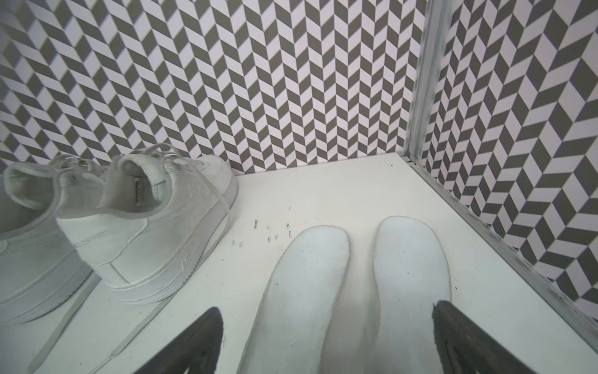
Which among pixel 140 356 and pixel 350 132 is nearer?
pixel 140 356

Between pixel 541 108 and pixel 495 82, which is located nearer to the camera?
pixel 541 108

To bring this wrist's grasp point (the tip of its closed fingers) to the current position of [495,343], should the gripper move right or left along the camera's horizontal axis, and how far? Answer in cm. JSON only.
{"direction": "right", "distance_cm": 5.6}

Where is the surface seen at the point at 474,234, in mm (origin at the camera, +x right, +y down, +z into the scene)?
(230, 53, 295)

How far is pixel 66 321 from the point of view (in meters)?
0.22

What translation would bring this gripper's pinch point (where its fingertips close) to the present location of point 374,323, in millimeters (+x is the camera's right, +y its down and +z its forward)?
(57, 66, 110)

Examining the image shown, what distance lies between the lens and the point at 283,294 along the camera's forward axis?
23.1 centimetres

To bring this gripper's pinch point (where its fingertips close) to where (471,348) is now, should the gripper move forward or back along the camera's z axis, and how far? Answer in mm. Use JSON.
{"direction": "back", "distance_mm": 26}

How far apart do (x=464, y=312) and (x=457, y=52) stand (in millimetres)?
402

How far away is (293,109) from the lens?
433 millimetres

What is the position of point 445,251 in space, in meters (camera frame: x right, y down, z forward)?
(0.172, 0.069, 0.269)

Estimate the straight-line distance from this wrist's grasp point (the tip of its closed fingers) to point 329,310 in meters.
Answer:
0.14

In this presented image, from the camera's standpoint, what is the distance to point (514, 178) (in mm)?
300

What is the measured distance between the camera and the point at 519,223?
296 millimetres

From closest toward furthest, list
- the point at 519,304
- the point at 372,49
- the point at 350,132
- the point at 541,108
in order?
the point at 519,304
the point at 541,108
the point at 372,49
the point at 350,132

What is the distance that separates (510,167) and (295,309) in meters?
0.35

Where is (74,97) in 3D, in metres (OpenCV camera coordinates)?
(-0.410, -0.158, 0.364)

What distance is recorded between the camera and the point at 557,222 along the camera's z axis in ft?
0.82

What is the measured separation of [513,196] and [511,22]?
221 millimetres

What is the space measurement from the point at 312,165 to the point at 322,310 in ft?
0.98

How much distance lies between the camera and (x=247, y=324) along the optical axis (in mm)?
209

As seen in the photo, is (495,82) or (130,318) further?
(495,82)

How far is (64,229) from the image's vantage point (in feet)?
0.58

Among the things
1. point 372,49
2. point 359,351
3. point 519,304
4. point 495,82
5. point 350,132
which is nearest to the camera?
point 359,351

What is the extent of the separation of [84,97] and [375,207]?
533 millimetres

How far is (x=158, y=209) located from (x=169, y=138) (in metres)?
0.27

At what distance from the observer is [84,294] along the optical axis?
244 mm
